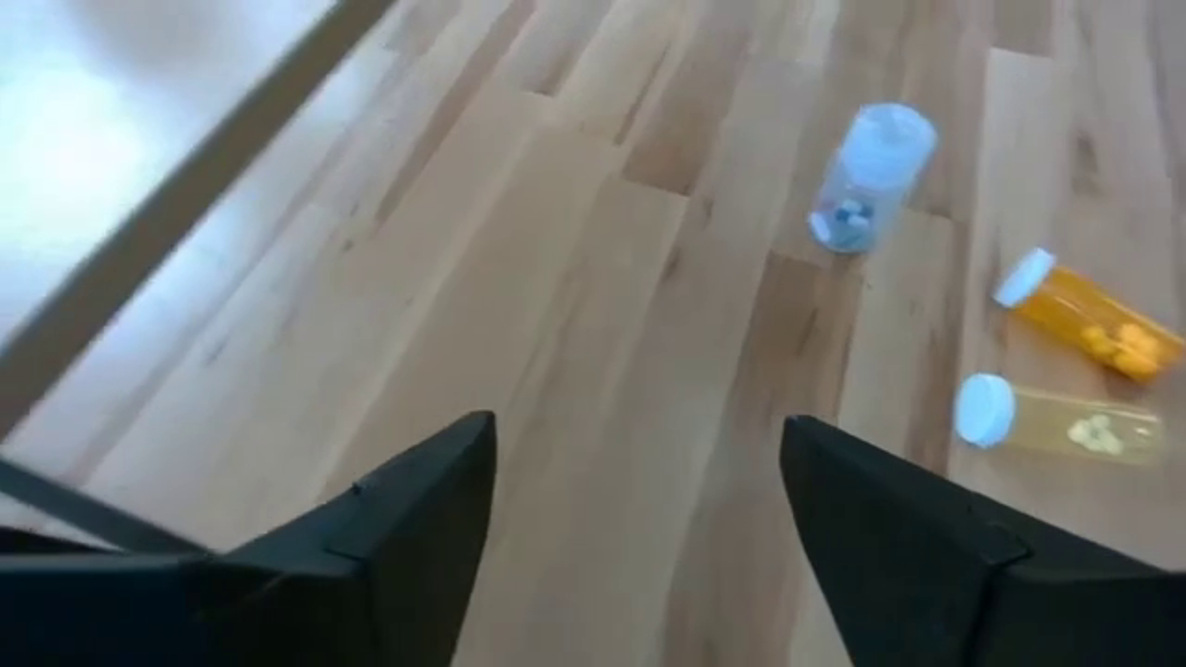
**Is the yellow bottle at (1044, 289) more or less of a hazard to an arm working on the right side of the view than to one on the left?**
more

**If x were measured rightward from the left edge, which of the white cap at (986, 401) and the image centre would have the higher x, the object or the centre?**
the object

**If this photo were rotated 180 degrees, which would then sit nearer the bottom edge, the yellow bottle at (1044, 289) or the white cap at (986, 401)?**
the yellow bottle

